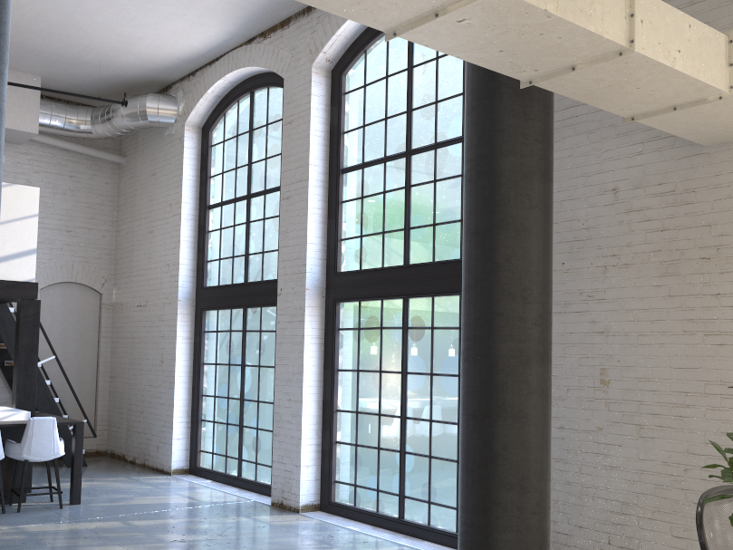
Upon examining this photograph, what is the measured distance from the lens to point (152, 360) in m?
11.3

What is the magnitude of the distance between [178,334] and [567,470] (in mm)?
6475

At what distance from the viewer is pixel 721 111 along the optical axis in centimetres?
438

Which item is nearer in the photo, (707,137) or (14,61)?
(707,137)

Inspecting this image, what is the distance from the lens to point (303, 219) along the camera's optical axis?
28.2 feet

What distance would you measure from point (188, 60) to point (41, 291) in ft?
13.8

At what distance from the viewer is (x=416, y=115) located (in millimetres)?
7793

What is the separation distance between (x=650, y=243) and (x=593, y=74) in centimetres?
183

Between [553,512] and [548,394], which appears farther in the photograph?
[553,512]

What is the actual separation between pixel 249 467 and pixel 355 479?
210 centimetres

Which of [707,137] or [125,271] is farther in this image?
[125,271]

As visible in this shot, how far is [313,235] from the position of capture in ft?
28.1

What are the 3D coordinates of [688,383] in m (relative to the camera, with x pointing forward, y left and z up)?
(5.04, -2.03, -0.69)

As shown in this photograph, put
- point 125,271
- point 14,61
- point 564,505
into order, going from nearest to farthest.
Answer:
1. point 564,505
2. point 14,61
3. point 125,271

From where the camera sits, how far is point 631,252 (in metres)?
5.44

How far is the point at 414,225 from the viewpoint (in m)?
7.68

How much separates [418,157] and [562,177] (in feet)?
6.71

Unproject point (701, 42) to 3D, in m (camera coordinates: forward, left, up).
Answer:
(3.93, -1.63, 1.13)

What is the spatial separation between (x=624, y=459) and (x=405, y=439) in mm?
2590

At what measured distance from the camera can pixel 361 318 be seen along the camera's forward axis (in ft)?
26.9

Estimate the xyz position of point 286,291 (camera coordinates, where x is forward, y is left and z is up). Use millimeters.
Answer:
(8744, 867, -179)

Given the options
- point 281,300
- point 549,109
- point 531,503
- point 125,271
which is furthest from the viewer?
point 125,271

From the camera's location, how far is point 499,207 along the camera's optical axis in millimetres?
4551
